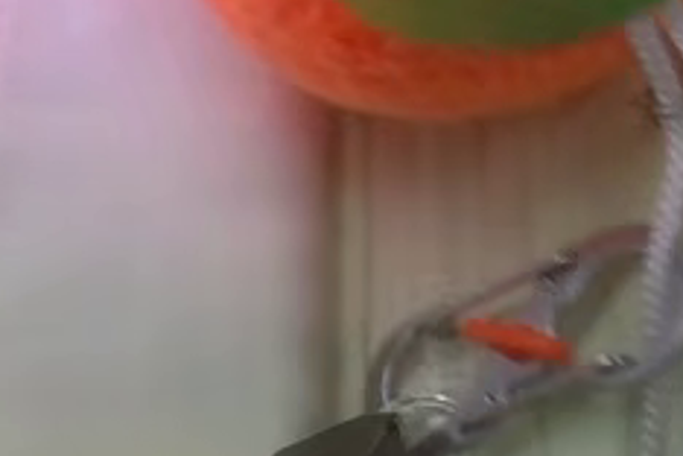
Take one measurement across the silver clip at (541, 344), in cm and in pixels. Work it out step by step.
Physical span ≈ 1.2 cm
Endpoints: (510, 275), (563, 393)
Span in pixels = √((563 - 510)² + (393 - 275)²) = 129 px
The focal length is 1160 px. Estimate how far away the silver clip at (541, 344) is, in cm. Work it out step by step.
Distance = focal length · physical span / span in pixels = 1160 · 1.2 / 129 = 10.8 cm
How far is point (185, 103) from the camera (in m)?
0.11
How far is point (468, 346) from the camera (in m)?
0.11
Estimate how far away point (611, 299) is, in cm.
10.7
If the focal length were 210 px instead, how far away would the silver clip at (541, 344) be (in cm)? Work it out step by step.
Distance = focal length · physical span / span in pixels = 210 · 1.2 / 129 = 2.0 cm
